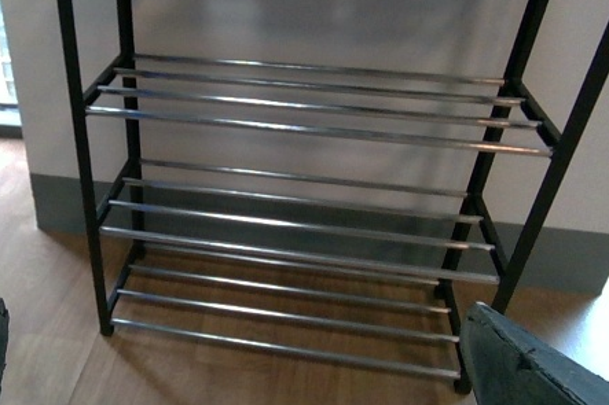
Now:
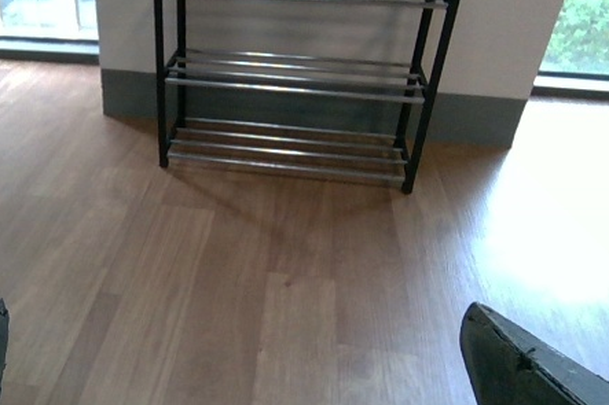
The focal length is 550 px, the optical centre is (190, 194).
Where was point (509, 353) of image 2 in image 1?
on the gripper
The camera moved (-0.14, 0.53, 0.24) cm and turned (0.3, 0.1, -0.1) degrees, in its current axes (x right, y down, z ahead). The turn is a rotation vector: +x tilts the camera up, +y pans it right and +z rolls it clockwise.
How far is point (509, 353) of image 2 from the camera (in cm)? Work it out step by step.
Match in image 1: it moves with the camera, so can't triangulate
Estimated depth ≈ 8.6 cm
